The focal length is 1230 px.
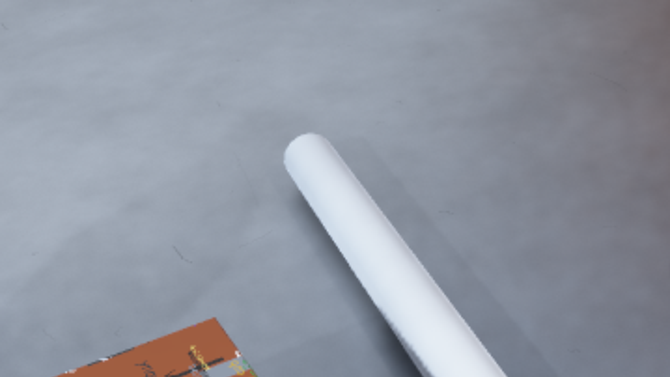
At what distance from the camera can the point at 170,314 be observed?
20.67 inches

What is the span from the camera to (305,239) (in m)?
0.564

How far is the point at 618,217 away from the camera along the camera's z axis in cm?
54.8

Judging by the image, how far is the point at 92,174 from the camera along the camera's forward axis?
2.109ft

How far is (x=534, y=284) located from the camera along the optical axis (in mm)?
512

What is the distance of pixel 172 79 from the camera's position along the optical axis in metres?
0.735

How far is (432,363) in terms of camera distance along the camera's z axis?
1.455ft

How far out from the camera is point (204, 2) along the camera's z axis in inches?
32.97

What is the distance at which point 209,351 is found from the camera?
0.381 meters
